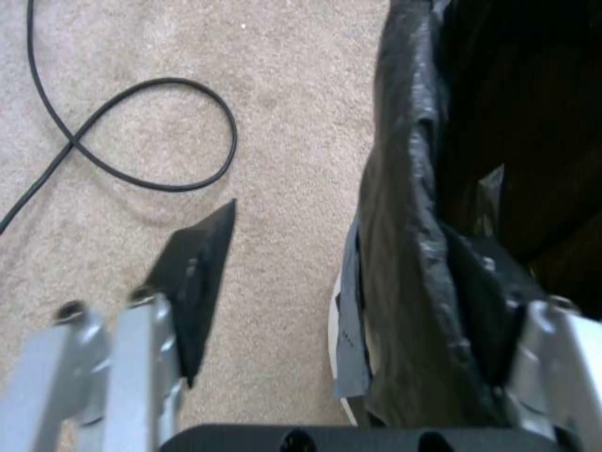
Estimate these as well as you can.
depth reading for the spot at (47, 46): 418 mm.
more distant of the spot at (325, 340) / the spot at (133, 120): The spot at (133, 120).
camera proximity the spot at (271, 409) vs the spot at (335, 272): The spot at (271, 409).
